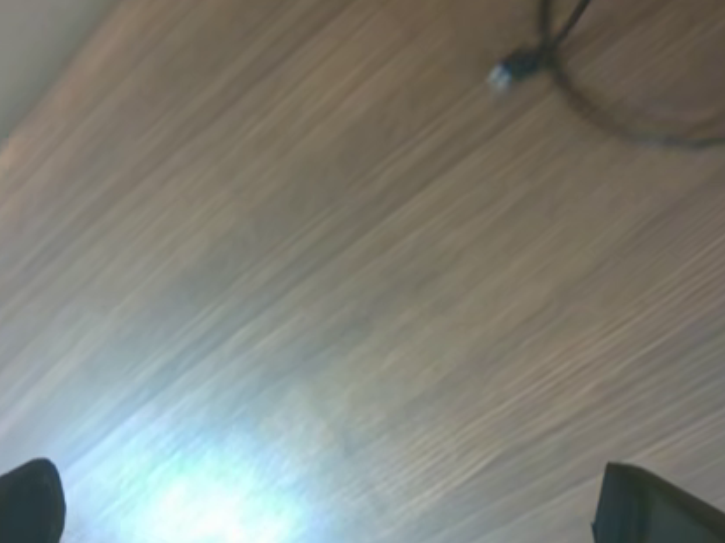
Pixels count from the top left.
the spot at pixel <215, 198> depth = 0.362 m
viewer distance to the spot at pixel <11, 110> = 0.419 m
the spot at pixel <717, 224> distance from viewpoint = 0.276 m
